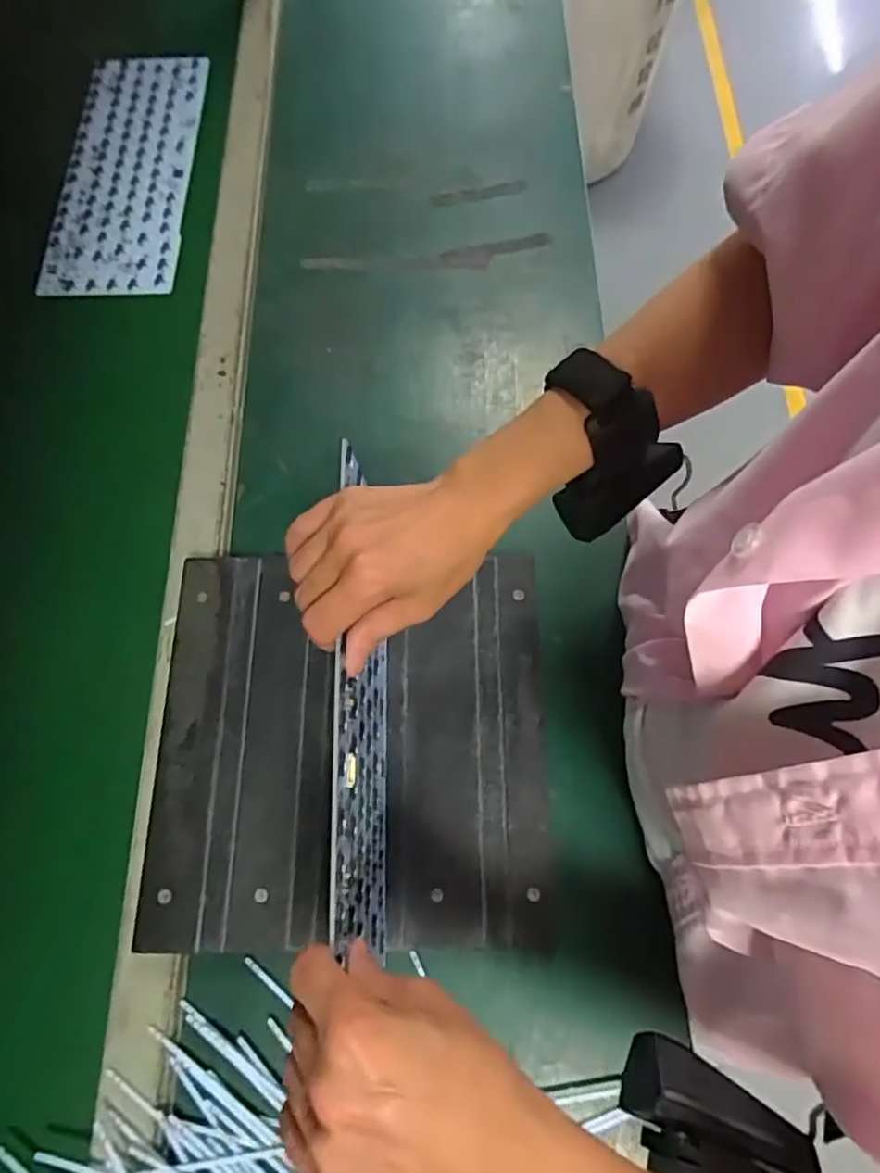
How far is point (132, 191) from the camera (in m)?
0.608
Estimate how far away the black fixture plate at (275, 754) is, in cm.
40.9
